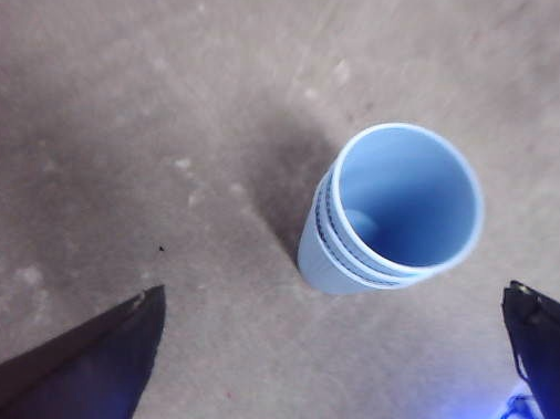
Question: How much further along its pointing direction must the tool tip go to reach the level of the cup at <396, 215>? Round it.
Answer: 21cm.

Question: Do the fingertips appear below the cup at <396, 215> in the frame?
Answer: Yes.

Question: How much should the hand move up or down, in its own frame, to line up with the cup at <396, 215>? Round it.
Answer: Down by 6cm.

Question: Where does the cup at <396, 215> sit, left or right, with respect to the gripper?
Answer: Right.

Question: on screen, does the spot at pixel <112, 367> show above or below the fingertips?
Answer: Below.

